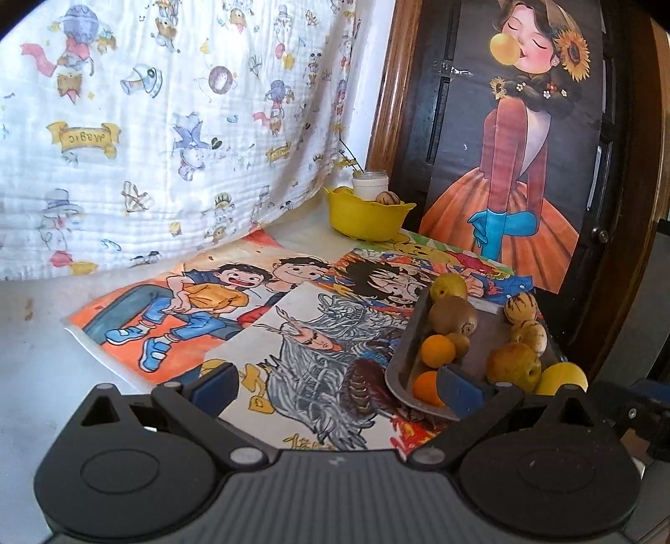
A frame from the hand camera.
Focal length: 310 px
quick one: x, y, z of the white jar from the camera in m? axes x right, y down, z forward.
(0.072, -0.230, 0.634)
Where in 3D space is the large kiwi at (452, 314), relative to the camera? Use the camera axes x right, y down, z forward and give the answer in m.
(0.127, 0.027, 0.325)
